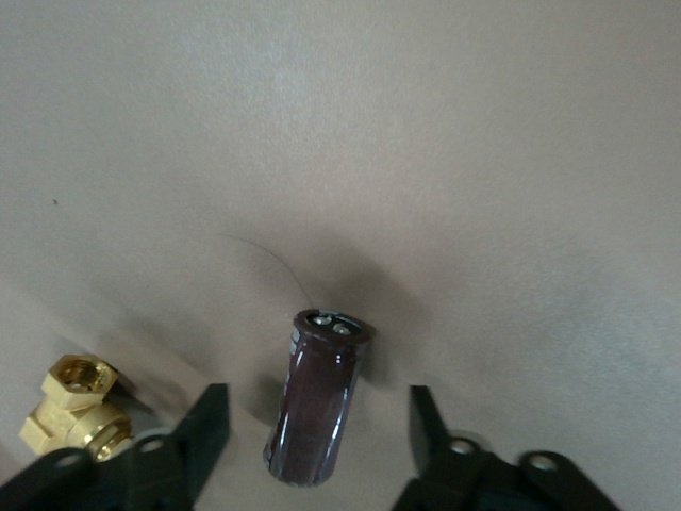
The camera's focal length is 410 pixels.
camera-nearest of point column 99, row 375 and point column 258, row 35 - Point column 258, row 35.
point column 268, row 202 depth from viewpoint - 6.5 inches.
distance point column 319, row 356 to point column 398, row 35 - 4.7 inches.
